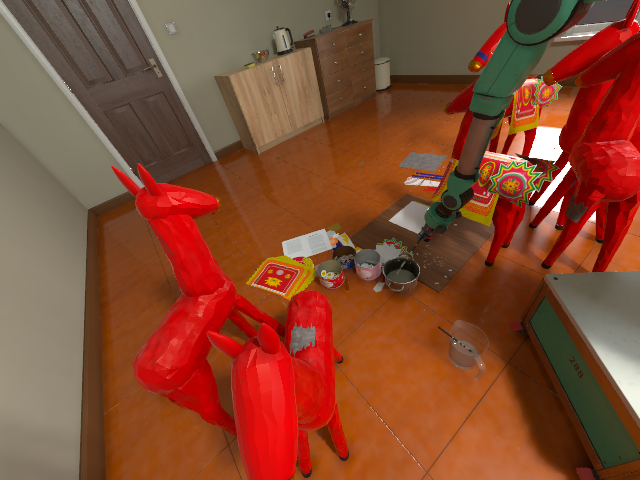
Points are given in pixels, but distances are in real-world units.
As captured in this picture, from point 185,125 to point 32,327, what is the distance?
2382 millimetres

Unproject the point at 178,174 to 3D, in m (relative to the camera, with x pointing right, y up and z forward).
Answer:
(-1.642, 0.760, 2.970)

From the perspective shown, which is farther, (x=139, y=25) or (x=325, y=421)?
(x=139, y=25)

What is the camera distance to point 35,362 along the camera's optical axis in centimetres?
99.1

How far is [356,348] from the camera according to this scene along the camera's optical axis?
3.559 ft

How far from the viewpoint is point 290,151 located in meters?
2.844

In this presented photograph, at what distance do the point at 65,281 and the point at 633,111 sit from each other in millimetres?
2676

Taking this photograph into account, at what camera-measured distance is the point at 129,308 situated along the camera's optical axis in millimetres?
1561

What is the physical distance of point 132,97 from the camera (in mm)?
2449

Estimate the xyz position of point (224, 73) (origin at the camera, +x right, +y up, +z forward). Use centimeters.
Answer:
(-100.9, 175.9, 270.3)

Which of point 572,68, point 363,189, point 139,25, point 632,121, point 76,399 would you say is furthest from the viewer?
point 139,25

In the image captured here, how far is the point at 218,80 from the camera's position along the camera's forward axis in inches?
106.53

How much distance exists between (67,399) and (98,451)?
0.779 ft

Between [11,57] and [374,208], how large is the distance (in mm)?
2964

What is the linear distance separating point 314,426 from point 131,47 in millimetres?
3231

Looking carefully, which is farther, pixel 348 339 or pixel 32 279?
pixel 32 279

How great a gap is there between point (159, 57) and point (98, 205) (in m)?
1.587

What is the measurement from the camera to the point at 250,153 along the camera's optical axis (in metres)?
3.068

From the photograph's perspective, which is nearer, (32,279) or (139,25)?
(32,279)

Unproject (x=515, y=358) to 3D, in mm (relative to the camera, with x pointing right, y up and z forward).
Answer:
(713, -432, 933)

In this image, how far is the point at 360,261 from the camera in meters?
1.405

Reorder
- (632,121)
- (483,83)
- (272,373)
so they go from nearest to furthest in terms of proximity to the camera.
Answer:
(272,373) → (483,83) → (632,121)

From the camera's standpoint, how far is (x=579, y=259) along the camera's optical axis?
1.162 m
